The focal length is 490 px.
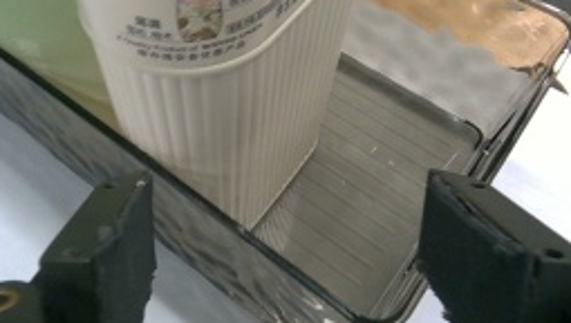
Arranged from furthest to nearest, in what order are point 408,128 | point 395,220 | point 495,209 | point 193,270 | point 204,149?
point 408,128 > point 395,220 > point 193,270 > point 204,149 > point 495,209

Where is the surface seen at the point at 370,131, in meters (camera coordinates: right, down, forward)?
(0.043, -0.015, 0.257)

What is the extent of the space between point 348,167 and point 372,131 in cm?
2.6

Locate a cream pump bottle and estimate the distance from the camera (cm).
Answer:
(220, 52), 11.1 cm

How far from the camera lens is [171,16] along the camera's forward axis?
9.9 centimetres

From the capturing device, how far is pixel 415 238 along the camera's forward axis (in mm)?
227

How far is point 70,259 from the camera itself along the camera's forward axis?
0.067m

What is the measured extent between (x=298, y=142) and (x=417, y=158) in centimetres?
7.4

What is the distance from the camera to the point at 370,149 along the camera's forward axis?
0.251m

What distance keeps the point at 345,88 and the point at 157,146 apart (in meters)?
0.149

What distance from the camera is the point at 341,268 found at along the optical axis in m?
0.216

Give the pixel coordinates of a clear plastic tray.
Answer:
[381,171]

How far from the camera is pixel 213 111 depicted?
0.128 meters

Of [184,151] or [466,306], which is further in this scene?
[184,151]

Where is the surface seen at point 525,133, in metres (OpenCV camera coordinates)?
(0.125, -0.015, 0.266)

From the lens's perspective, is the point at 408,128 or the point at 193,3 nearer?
the point at 193,3

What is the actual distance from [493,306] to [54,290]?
2.66 inches

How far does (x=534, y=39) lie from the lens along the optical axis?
0.214 m

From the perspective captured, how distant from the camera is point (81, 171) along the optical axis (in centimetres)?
21.7
